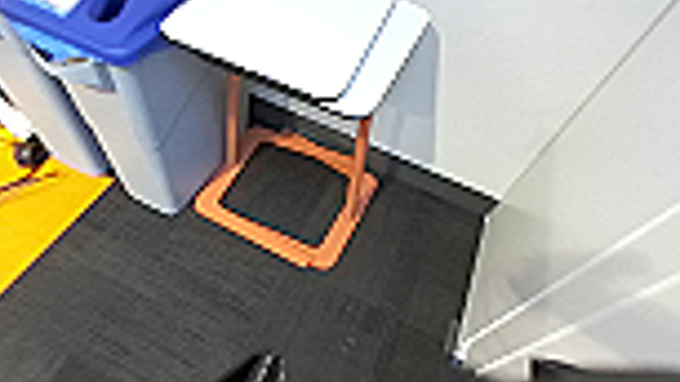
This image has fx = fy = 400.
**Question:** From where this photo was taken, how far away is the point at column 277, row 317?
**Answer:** 110.7 centimetres

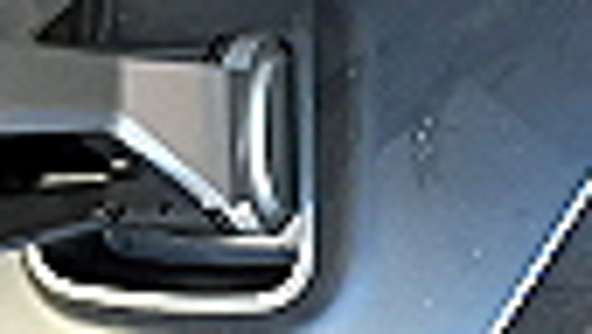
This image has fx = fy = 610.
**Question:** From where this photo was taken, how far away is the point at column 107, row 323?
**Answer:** 44.7 centimetres

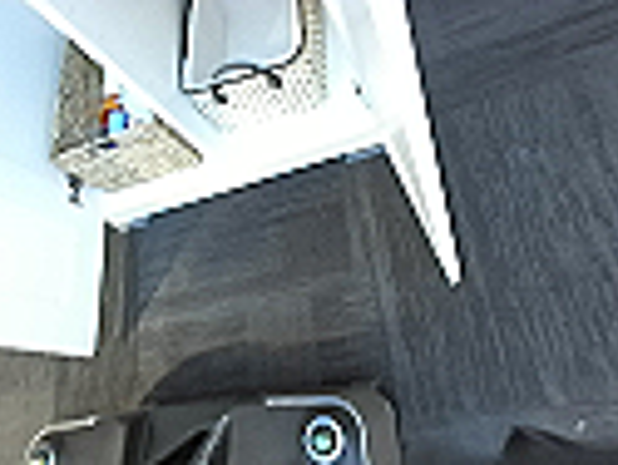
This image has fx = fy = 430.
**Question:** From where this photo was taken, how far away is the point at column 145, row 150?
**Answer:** 106.8 centimetres

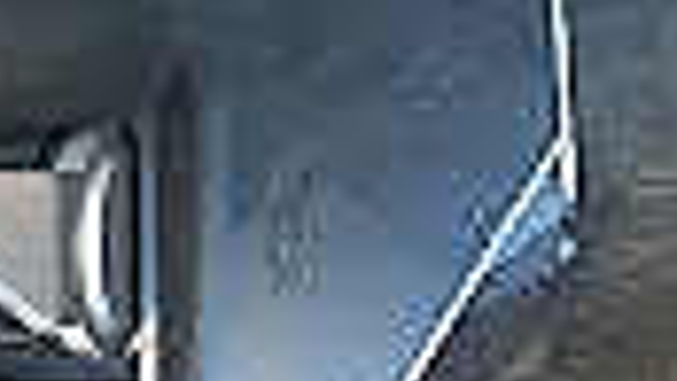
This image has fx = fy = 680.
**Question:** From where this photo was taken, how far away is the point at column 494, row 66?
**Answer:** 40.3 centimetres

